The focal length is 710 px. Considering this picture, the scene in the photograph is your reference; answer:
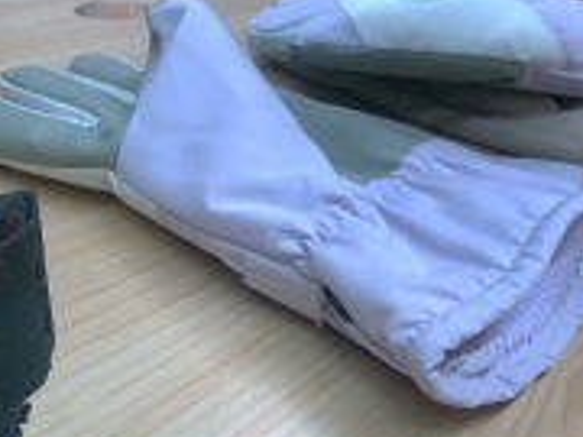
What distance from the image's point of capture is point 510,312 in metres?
0.176

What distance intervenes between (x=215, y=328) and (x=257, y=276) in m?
0.019

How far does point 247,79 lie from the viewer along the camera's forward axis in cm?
24.3

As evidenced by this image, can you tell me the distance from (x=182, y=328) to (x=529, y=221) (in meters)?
0.103

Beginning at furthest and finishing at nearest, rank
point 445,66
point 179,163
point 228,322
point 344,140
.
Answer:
1. point 445,66
2. point 344,140
3. point 179,163
4. point 228,322

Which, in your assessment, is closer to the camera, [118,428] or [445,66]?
[118,428]

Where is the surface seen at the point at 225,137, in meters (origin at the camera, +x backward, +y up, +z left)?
(-0.225, 0.026, 0.021)

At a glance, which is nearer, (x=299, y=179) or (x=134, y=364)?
(x=134, y=364)

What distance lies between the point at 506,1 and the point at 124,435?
0.810ft

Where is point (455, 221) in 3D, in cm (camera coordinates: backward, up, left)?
(-20.1, -0.1, -4.7)

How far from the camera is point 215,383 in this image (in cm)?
18.4

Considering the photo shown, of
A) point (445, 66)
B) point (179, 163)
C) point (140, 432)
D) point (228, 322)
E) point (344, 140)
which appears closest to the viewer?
point (140, 432)

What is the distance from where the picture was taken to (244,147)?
0.727ft

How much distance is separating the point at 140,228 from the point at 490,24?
0.172 meters

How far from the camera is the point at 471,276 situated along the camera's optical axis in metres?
0.183

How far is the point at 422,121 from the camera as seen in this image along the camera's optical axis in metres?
0.324

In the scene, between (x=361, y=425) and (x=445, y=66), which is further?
(x=445, y=66)

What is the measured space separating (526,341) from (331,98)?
193 millimetres

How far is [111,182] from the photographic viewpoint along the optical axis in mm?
244

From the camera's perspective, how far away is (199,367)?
189 mm

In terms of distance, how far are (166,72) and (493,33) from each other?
0.143 m

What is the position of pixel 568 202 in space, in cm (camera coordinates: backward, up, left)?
(-20.2, 0.5, -8.1)

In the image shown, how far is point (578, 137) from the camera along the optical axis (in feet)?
0.959
